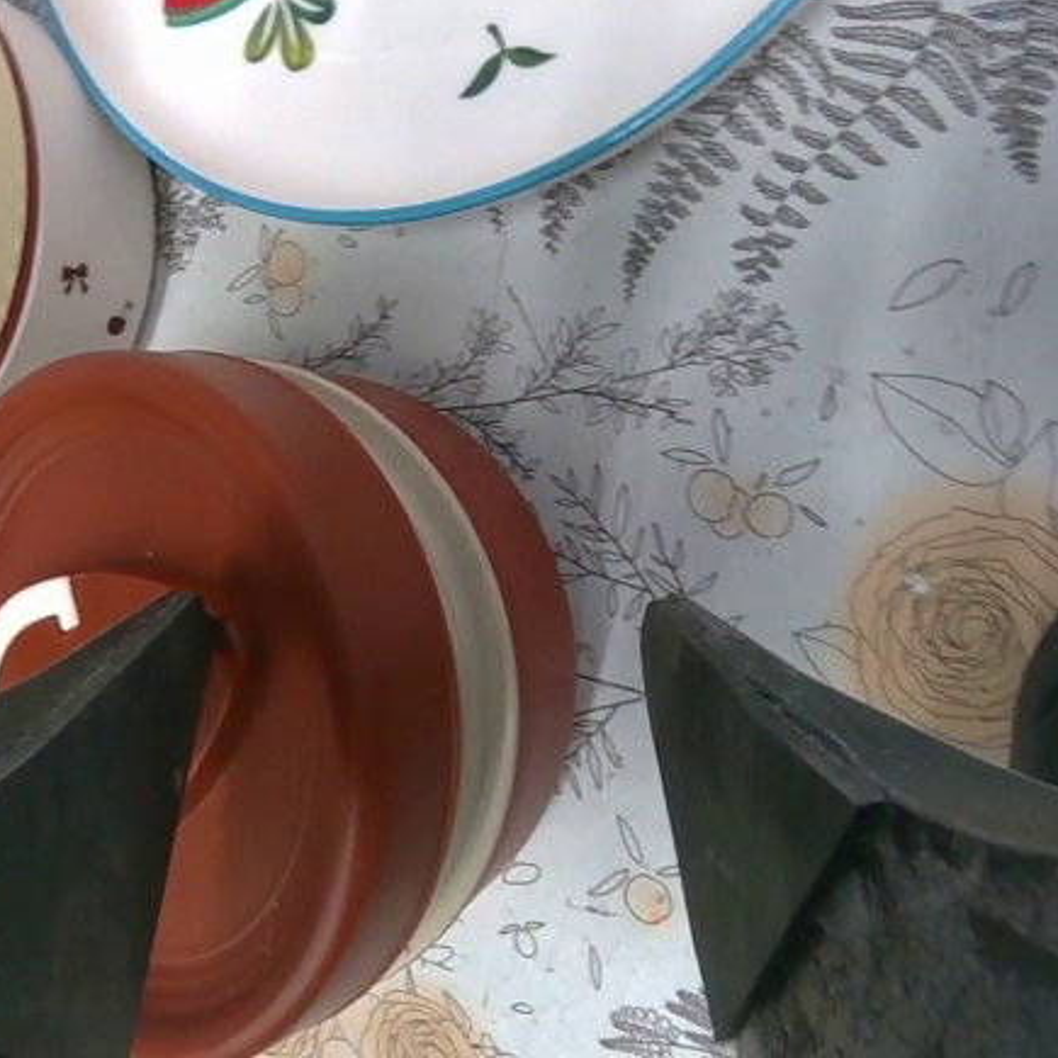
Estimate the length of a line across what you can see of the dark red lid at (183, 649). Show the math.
Physical size ≈ 10.8 cm
Opposite edges: (11, 392), (393, 962)
Size in the image = √((393 − 11)² + (962 − 392)²) = 686 px
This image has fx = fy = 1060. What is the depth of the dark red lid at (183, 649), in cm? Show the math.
Distance = focal length × physical size ÷ size in the image = 1060 × 10.8 ÷ 686 = 16.7 cm
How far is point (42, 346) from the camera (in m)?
0.220
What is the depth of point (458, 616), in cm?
16.1
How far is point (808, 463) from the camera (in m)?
0.182
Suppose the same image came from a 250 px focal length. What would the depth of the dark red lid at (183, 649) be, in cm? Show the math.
Distance = focal length × physical size ÷ size in the image = 250 × 10.8 ÷ 686 = 3.9 cm
